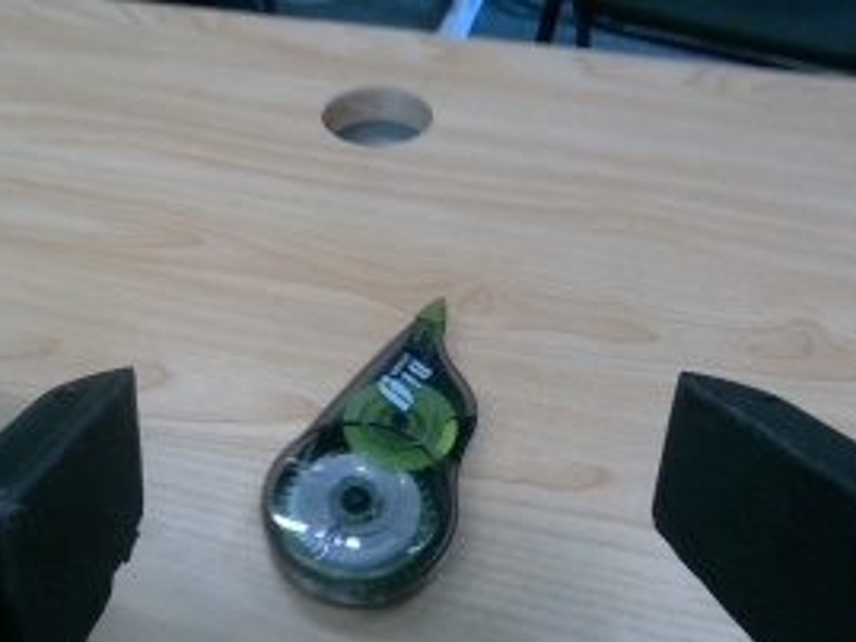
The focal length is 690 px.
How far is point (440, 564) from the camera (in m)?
0.174
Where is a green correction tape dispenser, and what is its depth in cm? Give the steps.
Pixel: (361, 484)
Edge pixels: (294, 580), (469, 396)
Size in the image = sqrt((469 - 294)^2 + (580 - 396)^2) = 254 px
Physical size ≈ 6.9 cm
Distance from the camera = focal length * physical size / size in the image = 690 * 6.9 / 254 = 18.7 cm
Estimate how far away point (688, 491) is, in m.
0.093
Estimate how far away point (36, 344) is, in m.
0.230
